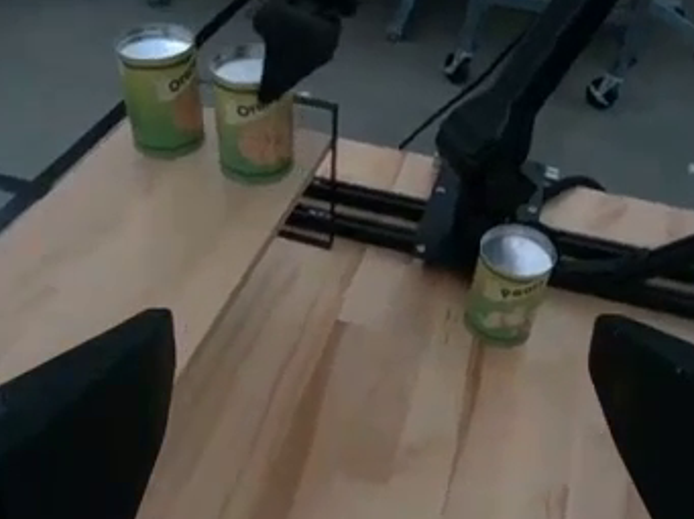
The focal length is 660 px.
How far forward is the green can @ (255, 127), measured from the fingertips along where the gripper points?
Estimated 43.4 centimetres.

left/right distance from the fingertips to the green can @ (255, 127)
Something like 7.8 centimetres left.

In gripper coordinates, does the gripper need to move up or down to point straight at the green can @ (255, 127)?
It's down in the gripper's frame.

